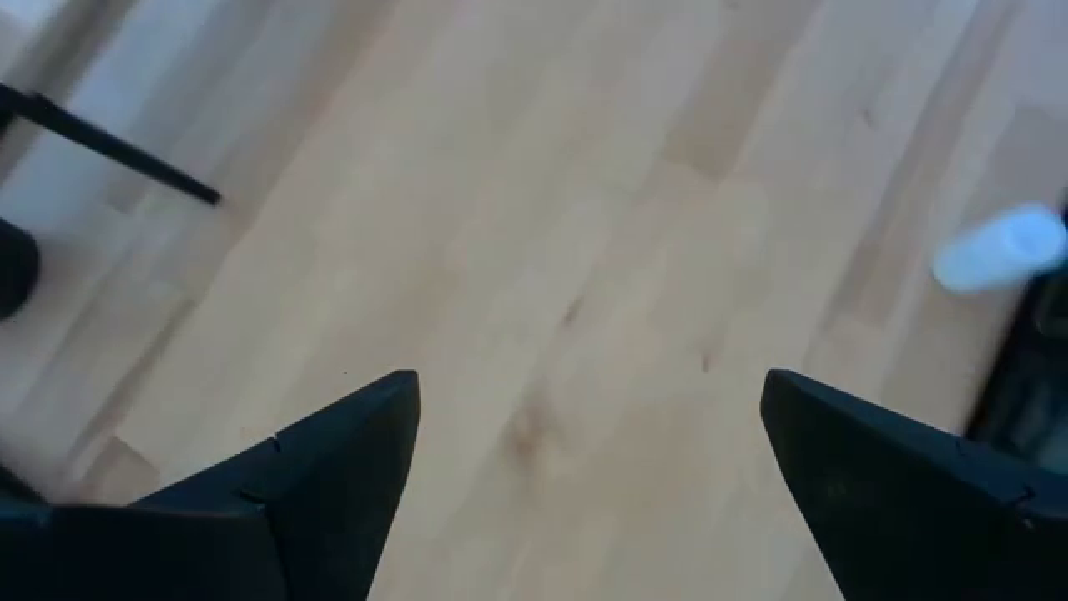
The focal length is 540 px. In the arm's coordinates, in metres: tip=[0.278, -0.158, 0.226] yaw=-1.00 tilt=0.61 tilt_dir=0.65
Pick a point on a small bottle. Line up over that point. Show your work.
Small bottle: pixel (1013, 247)
Spot straight below the gripper: (578, 434)
Gap right in the image: about 0.223 m
Gap up in the image: about 0.090 m
Image right, in the arm's axes = (cos(yaw), sin(yaw)) = (cos(-1.00), sin(-1.00)) = (0.540, -0.841)
Image up, in the arm's axes = (-sin(yaw), cos(yaw)) = (0.841, 0.540)
Move = gap right * image right + gap up * image up = 0.223 * (0.540, -0.841) + 0.090 * (0.841, 0.540) = (0.196, -0.139) m
Target = tip + move = (0.278, -0.158) + (0.196, -0.139) = (0.474, -0.297) m
Length of the move = sqrt(0.196^2 + (-0.139)^2) = 0.240 m
Lined up to begin with (within 0.02 m)? 0.240 >= 0.02, so no
